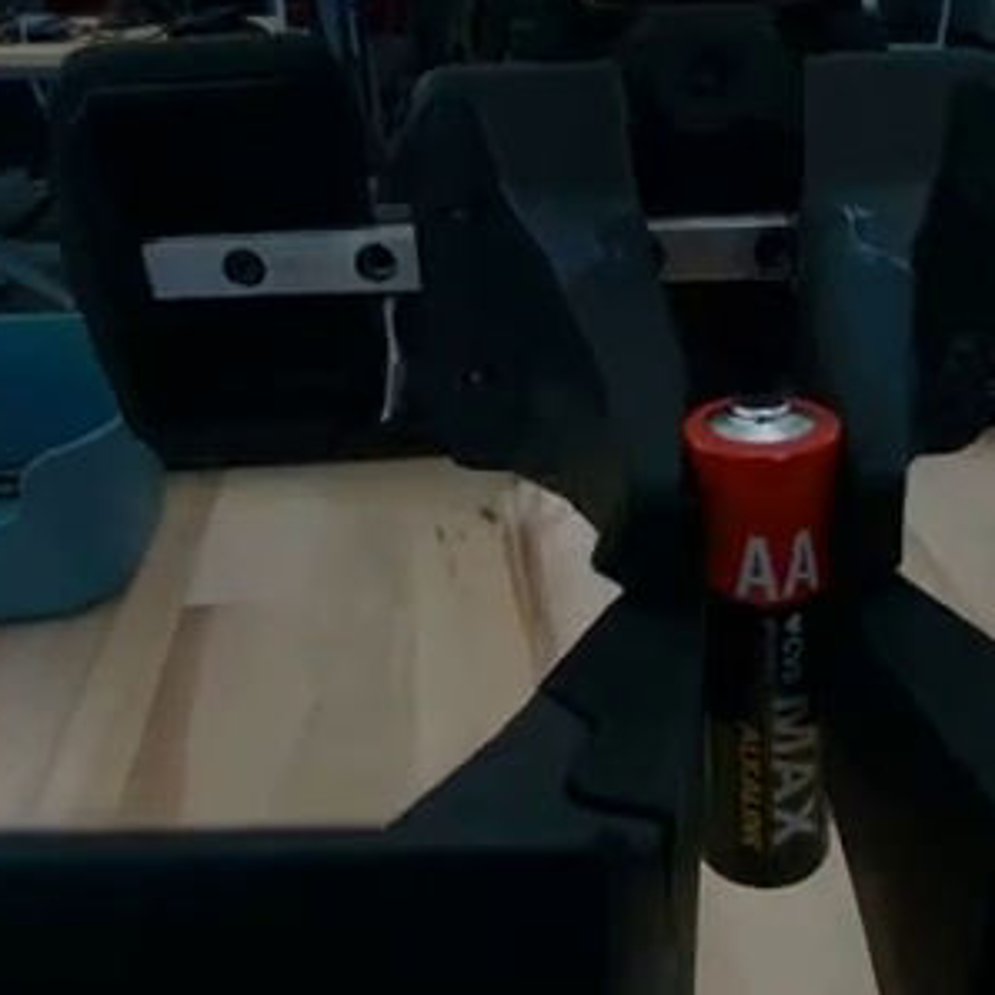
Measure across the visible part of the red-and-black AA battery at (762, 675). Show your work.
True size ≈ 4.6 cm
Endpoints: (762, 399), (762, 886)
Size in the image = 886 − 399 = 487 px
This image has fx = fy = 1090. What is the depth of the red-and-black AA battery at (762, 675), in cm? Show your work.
Depth = focal length × true size / size in the image = 1090 × 4.6 / 487 = 10.3 cm
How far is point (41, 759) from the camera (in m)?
0.358
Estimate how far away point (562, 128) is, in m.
0.138
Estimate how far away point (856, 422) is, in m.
0.103
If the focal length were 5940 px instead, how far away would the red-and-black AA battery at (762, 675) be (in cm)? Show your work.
Depth = focal length × true size / size in the image = 5940 × 4.6 / 487 = 56.1 cm
